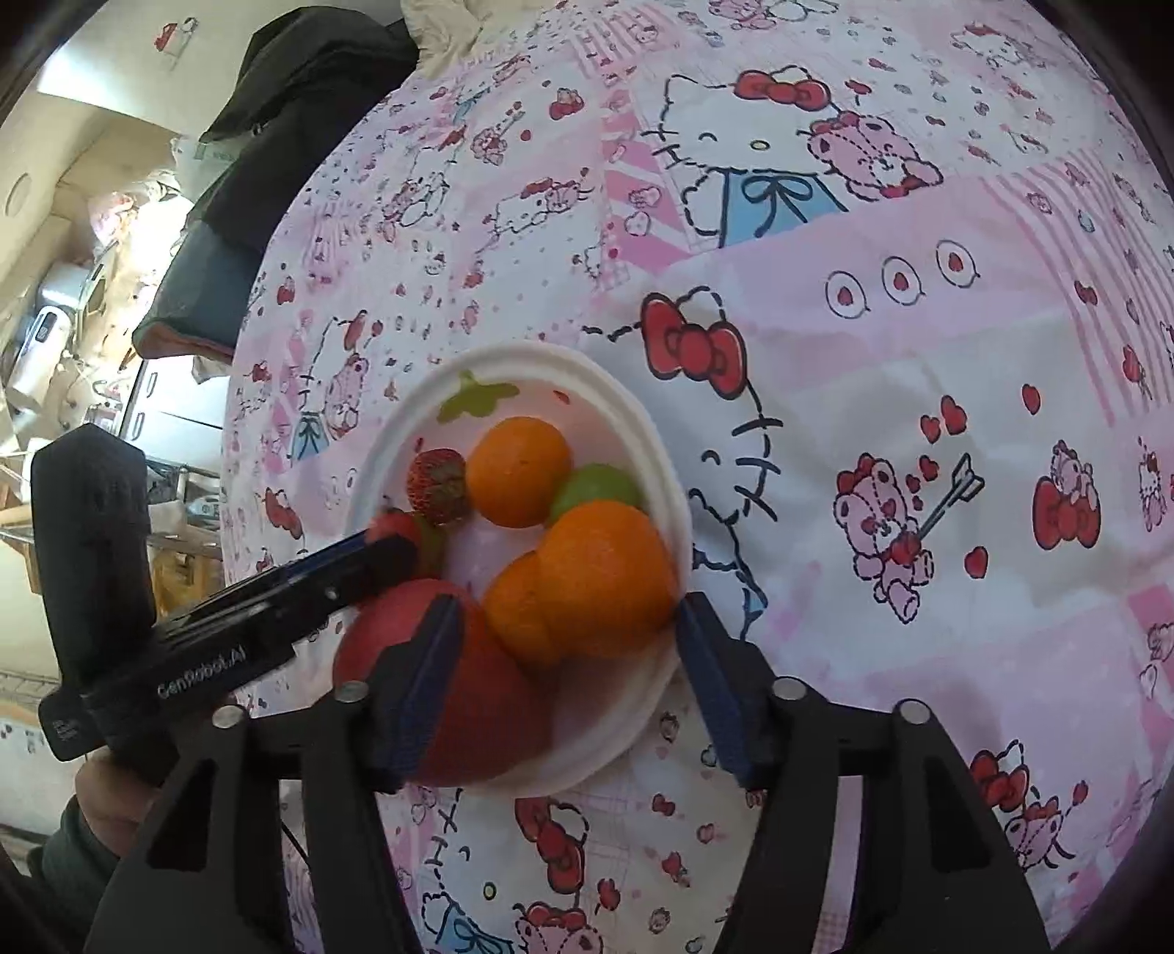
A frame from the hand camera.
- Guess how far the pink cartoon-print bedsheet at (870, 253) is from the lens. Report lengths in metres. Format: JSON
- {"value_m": 0.112}
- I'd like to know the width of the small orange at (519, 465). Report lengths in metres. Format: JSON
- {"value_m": 0.036}
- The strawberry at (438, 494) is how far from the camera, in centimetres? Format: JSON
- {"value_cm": 20.0}
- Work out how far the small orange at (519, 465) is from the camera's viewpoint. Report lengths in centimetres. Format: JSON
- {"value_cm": 16.3}
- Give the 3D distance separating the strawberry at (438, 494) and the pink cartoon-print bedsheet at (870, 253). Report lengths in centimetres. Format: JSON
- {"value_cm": 20.1}
